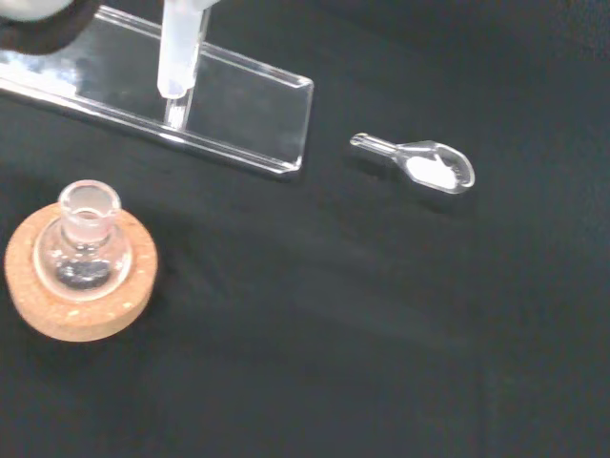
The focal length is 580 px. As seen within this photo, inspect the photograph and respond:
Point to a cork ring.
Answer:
[119, 303]

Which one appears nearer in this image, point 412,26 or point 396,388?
point 396,388

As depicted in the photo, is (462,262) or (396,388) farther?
(462,262)

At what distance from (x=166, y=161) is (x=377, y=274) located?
0.17 m

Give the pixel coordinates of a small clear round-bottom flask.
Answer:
[82, 250]

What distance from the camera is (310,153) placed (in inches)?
18.01

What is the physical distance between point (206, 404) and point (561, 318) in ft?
0.95

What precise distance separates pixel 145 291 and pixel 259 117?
182 mm

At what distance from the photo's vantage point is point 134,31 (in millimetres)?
454

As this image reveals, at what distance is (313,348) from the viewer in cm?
37.9

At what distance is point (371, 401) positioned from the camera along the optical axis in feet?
1.23

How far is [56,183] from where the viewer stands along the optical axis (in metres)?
0.37

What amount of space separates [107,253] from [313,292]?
5.62 inches

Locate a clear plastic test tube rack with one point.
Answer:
(239,105)

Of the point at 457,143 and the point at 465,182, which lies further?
the point at 457,143

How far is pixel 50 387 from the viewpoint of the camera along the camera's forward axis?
12.49 inches

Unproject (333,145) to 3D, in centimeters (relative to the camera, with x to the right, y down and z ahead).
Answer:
(2.0, -6.8, 46.9)

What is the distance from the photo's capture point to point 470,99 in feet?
1.82

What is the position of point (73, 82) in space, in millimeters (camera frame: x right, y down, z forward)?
(-164, -104, 413)

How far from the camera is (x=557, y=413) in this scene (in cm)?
41.9

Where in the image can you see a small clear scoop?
(425, 164)
